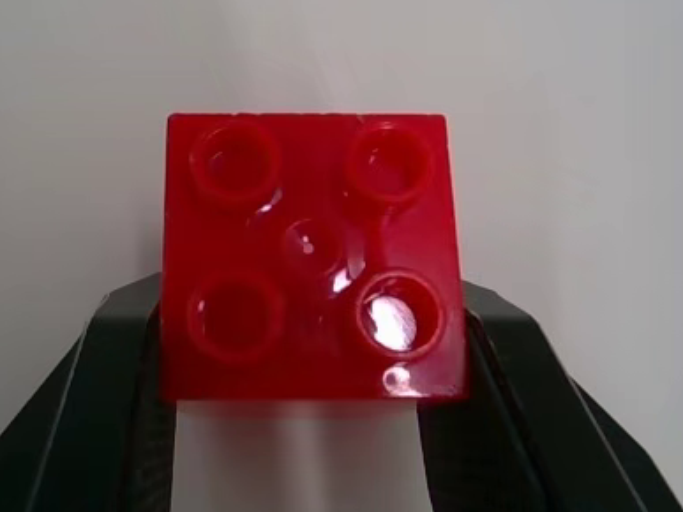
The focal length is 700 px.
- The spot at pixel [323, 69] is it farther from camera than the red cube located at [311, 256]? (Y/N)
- Y
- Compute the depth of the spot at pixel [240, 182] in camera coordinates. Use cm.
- Looks like 8cm.
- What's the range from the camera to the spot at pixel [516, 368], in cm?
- The depth is 7cm.
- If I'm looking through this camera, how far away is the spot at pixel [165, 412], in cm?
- About 8cm.
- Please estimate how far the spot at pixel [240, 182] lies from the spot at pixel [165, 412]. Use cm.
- Close to 3cm.
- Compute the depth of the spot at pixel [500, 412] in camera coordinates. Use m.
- Somewhere near 0.07m.
